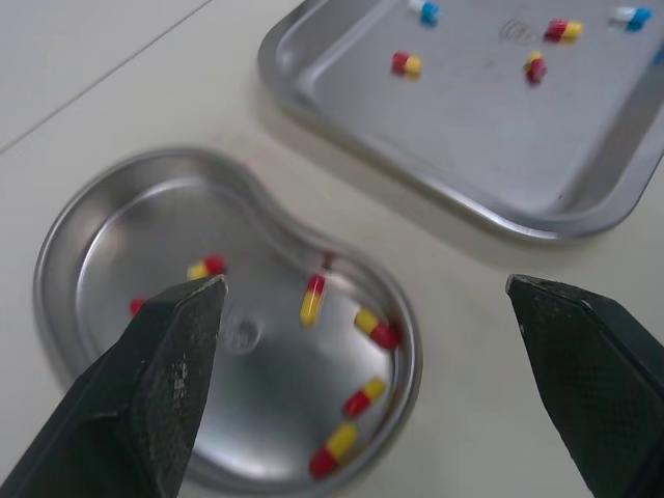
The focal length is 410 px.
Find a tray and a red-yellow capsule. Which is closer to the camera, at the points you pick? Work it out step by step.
Tray: pixel (169, 208), depth ~ 21.4 cm
Red-yellow capsule: pixel (312, 301), depth ~ 18.7 cm
Comparison: 18.7 < 21.4
Closer to the camera: red-yellow capsule
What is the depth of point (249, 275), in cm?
19.5
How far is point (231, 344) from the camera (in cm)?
18.2
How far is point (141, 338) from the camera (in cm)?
6.6
